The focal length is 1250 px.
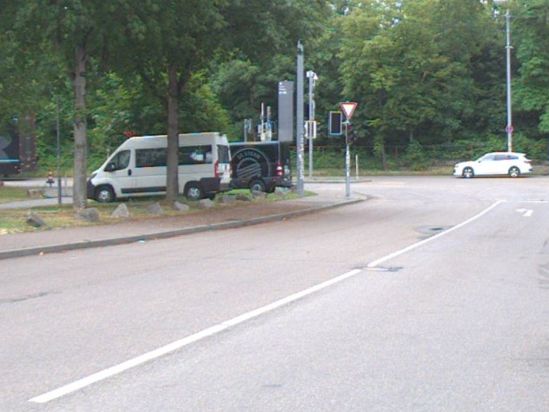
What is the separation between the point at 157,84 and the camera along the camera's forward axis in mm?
44383

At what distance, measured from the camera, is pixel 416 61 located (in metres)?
78.2

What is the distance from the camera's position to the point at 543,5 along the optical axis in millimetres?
78205

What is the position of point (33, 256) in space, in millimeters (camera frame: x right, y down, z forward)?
(-4221, 840, 22382)

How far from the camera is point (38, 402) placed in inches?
335

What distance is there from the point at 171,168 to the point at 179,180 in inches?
19.0

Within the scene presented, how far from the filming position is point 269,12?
3970 centimetres

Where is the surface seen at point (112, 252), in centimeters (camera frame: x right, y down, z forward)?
(-297, 81, 2334)

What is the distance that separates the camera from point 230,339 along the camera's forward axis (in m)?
11.8

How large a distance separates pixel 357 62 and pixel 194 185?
112ft

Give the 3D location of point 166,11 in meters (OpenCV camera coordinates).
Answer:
(-3.15, -5.43, 36.90)

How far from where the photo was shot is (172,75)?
4264cm

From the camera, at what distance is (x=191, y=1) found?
35.0 metres

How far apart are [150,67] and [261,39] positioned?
160 inches

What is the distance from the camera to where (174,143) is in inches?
1687
